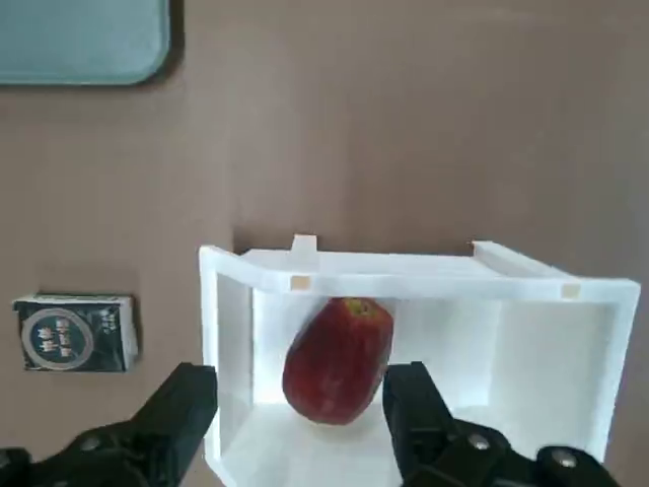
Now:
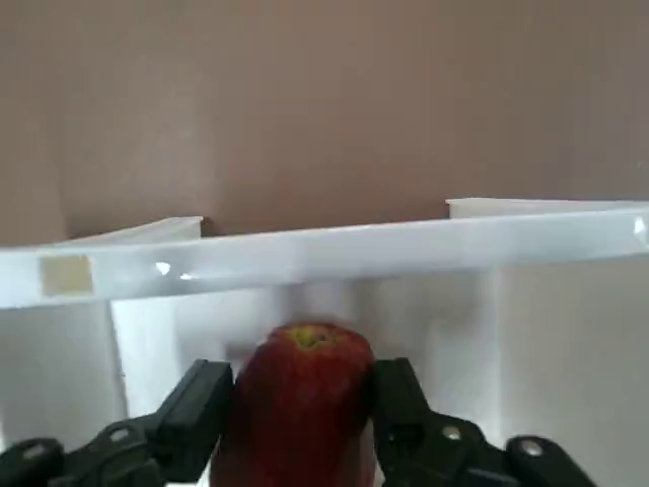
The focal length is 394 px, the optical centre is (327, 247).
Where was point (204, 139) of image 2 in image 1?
[322, 188]
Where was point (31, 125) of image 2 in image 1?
[222, 170]
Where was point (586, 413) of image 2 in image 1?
[539, 385]
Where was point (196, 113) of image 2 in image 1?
[320, 171]
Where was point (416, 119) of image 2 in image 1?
[459, 187]
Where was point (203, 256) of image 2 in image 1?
[357, 281]
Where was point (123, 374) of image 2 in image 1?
[253, 326]
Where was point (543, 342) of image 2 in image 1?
[521, 341]
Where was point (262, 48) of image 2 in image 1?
[366, 134]
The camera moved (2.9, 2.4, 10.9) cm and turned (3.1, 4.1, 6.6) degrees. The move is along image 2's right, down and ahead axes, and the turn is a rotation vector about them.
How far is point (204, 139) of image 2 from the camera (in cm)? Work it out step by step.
Match in image 1: (322, 188)
Lens distortion: small
With the camera's turn undone = (322, 188) rotated by (-3.1, -4.1, -6.6) degrees = (288, 212)
Shift in x = 288 - 204 = 84 px
Pixels from centre = 288 - 327 = -39 px
Depth = (focal length * move right - pixels from centre * move ahead) / shift = (394 * 2.9 - (-39) * 10.9) / 84 = (1142.6 - (-425.1)) / 84 = 1567.7 / 84 = 18.7 cm
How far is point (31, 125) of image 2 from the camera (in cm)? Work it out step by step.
Match in image 1: (222, 170)
Lens distortion: small
With the camera's turn undone = (222, 170) rotated by (-3.1, -4.1, -6.6) degrees = (185, 205)
Shift in x = 185 - 31 = 154 px
Pixels from centre = 185 - 327 = -142 px
Depth = (focal length * move right - pixels from centre * move ahead) / shift = (394 * 2.9 - (-142) * 10.9) / 154 = (1142.6 - (-1547.8)) / 154 = 2690.4 / 154 = 17.5 cm
